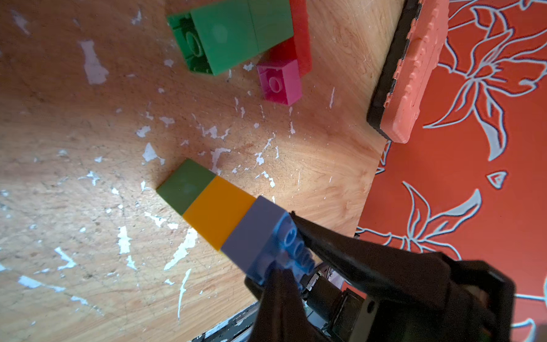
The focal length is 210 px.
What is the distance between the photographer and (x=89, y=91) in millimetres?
108

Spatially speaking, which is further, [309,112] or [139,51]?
[309,112]

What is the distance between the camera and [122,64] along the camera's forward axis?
0.11 metres

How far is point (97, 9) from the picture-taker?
0.10 m

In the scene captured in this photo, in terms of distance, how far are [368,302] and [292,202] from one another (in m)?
0.18

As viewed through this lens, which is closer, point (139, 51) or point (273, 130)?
point (139, 51)

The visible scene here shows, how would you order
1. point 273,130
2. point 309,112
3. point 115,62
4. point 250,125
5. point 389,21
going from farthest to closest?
point 389,21
point 309,112
point 273,130
point 250,125
point 115,62

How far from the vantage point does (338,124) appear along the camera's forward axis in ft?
1.05

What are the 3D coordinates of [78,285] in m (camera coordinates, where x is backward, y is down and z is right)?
(-0.135, 0.066, -0.121)

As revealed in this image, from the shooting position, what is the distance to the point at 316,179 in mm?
324

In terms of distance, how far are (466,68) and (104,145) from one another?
0.78 m

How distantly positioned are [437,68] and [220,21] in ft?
2.31

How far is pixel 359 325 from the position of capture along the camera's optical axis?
12.0 centimetres

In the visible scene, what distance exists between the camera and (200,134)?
16.0 centimetres

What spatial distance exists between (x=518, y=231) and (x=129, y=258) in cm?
74.4

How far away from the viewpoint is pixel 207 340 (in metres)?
0.26

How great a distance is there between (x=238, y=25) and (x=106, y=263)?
0.544ft

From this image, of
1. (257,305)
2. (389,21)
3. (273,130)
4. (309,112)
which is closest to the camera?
(273,130)

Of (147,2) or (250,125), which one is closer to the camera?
(147,2)

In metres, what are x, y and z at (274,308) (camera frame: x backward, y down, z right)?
(-0.072, 0.044, 0.001)

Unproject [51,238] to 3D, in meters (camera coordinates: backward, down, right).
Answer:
(-0.118, 0.034, -0.120)

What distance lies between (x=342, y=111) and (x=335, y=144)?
0.05 meters

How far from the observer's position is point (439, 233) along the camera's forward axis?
1.820 feet
